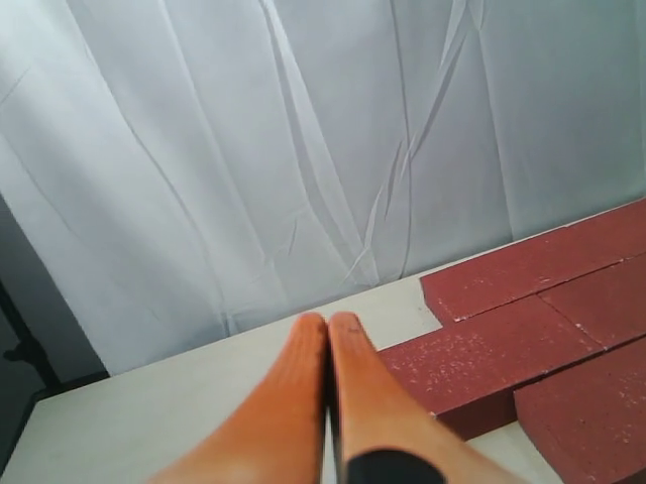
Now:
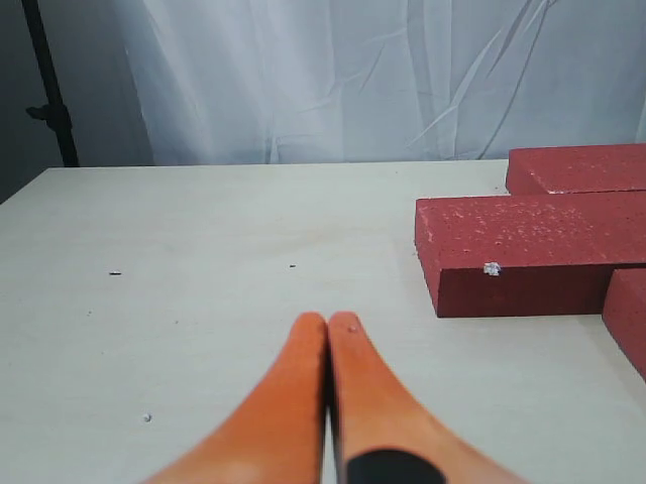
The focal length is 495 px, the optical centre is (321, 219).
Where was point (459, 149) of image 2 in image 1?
[382, 276]
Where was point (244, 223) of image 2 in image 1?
[227, 413]
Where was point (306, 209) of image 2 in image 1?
hidden
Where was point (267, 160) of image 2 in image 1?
[228, 332]
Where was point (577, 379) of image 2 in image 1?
out of view
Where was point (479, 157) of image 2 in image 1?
[401, 277]
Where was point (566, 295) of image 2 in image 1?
[489, 417]
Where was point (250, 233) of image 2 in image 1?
hidden
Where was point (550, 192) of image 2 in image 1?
[456, 320]
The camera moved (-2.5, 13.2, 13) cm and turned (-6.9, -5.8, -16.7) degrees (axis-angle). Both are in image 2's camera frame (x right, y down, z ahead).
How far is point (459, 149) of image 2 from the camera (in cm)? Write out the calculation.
In image 1: (382, 276)
Lens distortion: small
Corrected for the turn = (382, 276) rotated by (6.9, 5.8, 16.7) degrees = (422, 240)
Parallax in y = 240 - 149 = 91 px
Pixels from centre = 240 - 219 = 21 px
Depth = (focal length * move down - pixels from centre * move ahead) / parallax = (495 * 13.2 - 21 * 13) / 91 = (6534 - 273) / 91 = 6261 / 91 = 68.8 cm
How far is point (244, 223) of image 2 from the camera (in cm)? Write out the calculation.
In image 1: (227, 413)
Lens distortion: small
Corrected for the turn = (227, 413) rotated by (6.9, 5.8, 16.7) degrees = (239, 319)
Parallax in y = 319 - 223 = 96 px
Pixels from centre = 319 - 219 = 100 px
Depth = (focal length * move down - pixels from centre * move ahead) / parallax = (495 * 13.2 - 100 * 13) / 96 = (6534 - 1300) / 96 = 5234 / 96 = 54.5 cm
